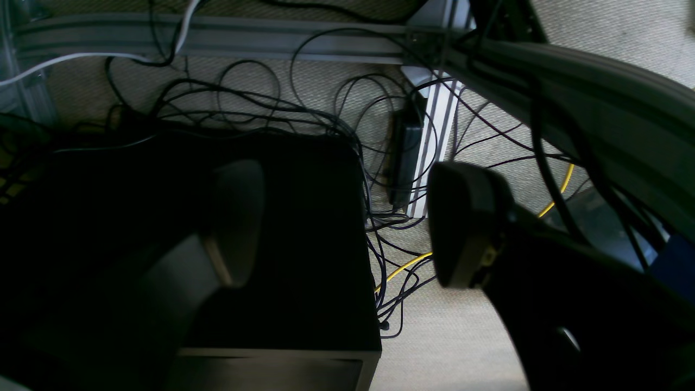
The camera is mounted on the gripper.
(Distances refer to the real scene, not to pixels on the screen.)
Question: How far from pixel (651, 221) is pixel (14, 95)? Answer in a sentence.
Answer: In the real scene, pixel (14, 95) and pixel (651, 221) are separated by 909 mm, point to point.

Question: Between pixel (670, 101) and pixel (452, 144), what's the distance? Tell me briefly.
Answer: From pixel (670, 101) to pixel (452, 144) it is 527 mm.

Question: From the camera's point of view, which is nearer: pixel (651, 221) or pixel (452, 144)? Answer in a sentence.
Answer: Of pixel (651, 221) and pixel (452, 144), the lower depth value goes to pixel (651, 221).

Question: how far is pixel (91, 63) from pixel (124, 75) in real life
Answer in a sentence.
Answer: Measured in 3D, the distance from pixel (124, 75) to pixel (91, 63) is 59 mm.

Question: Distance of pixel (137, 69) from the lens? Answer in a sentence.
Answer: From the viewpoint of this photo, pixel (137, 69) is 583 mm away.

